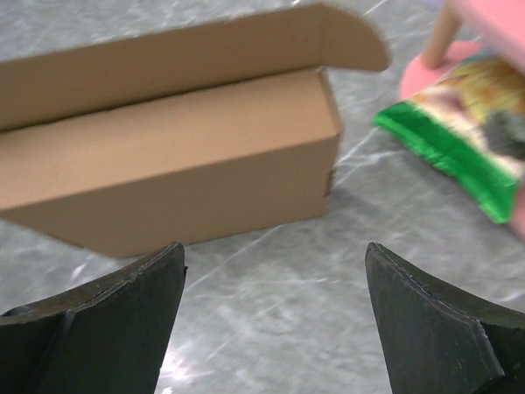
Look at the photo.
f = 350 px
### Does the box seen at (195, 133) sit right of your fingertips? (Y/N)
N.

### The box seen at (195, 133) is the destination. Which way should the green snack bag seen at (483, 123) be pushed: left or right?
left

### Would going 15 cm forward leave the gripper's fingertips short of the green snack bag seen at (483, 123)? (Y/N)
Y.

